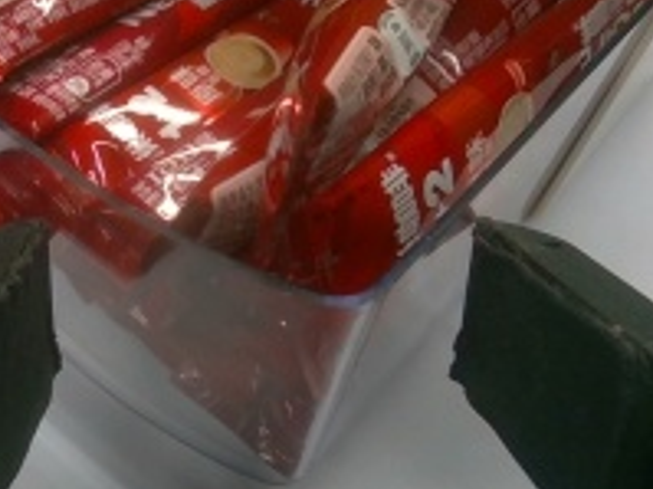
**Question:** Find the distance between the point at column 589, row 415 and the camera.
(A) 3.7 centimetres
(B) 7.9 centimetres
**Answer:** (B)

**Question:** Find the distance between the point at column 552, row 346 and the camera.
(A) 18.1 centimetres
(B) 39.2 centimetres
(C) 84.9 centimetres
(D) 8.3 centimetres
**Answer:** (D)

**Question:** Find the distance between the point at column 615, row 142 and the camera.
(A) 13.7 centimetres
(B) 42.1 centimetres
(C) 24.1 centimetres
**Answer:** (C)

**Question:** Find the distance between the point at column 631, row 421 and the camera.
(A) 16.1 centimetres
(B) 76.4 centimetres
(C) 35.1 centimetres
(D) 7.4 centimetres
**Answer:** (D)

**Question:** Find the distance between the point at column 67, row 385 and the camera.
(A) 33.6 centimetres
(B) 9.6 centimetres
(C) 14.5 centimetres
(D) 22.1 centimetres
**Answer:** (C)

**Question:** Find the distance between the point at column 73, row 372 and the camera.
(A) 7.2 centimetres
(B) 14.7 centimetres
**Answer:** (B)

